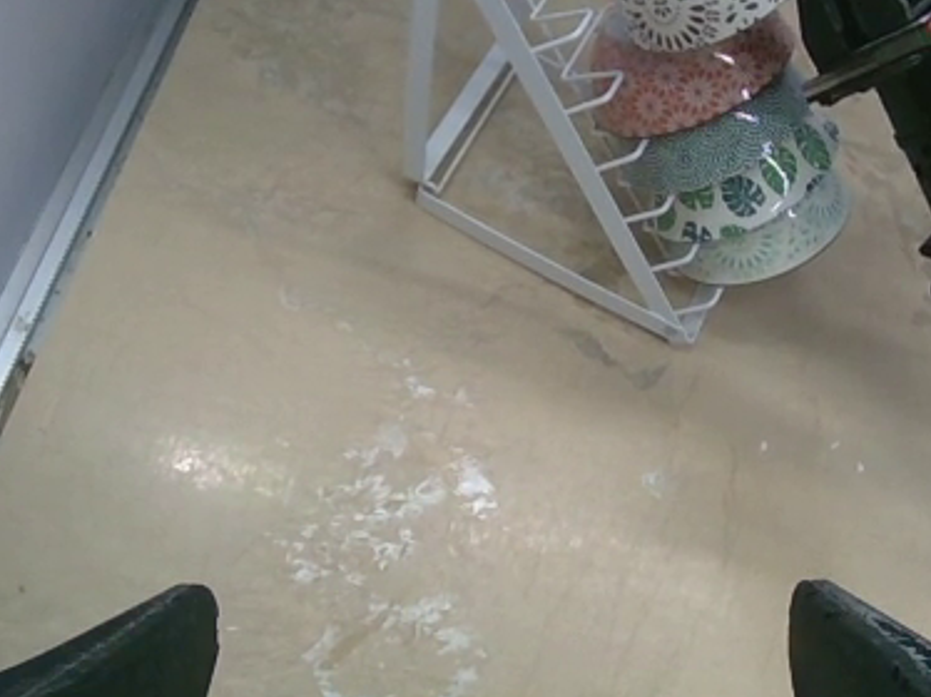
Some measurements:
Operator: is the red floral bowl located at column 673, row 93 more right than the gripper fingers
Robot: yes
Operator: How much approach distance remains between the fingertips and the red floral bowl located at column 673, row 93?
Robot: 15.1 in from the fingertips.
